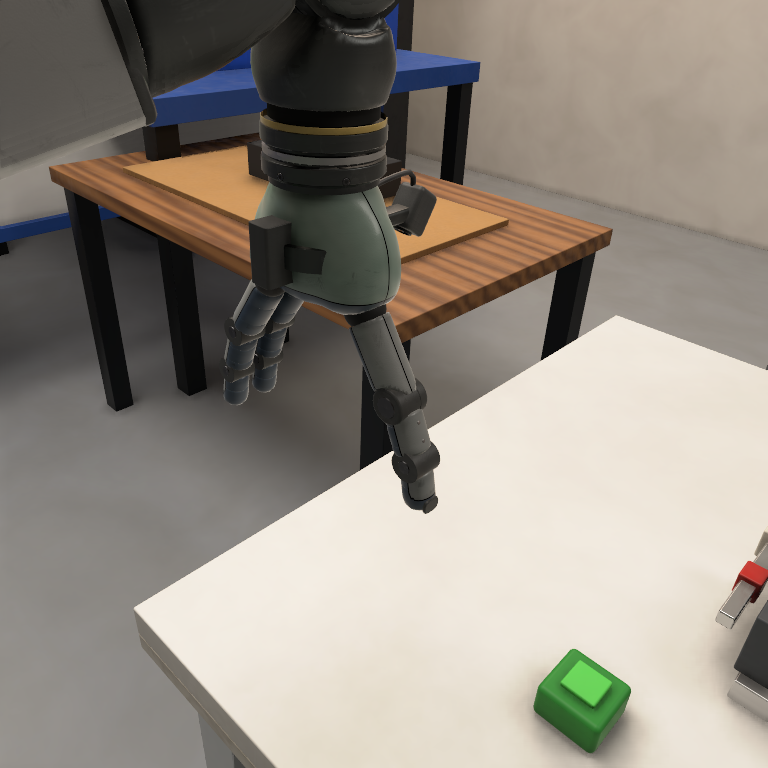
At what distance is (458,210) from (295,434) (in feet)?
2.897

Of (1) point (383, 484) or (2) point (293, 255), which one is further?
(1) point (383, 484)

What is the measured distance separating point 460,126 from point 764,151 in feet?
5.923

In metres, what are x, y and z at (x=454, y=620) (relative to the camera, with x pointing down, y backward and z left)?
(0.214, -0.636, -0.064)

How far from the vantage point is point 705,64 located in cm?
358.6

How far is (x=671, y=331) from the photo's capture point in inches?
111.94

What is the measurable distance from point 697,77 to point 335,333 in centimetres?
246.3

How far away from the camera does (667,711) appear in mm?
567

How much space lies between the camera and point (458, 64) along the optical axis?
259.0cm

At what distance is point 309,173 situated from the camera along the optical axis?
0.310 metres

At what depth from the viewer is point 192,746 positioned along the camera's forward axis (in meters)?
1.301

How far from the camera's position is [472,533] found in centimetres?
73.2

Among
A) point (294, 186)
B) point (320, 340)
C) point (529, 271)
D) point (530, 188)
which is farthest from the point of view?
point (530, 188)

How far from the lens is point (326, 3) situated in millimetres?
273

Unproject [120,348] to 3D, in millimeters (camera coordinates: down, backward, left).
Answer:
(-108, -2127, 799)

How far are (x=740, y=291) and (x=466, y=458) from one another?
9.450ft

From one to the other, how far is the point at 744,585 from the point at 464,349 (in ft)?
6.775

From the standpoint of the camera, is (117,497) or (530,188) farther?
(530,188)

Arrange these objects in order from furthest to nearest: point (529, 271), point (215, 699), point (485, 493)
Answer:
point (529, 271)
point (485, 493)
point (215, 699)

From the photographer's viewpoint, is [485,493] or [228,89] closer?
[485,493]

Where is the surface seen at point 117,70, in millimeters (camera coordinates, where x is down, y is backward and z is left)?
(-105, -235, 89)

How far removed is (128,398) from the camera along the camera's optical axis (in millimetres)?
2219

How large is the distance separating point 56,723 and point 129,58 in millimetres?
1431
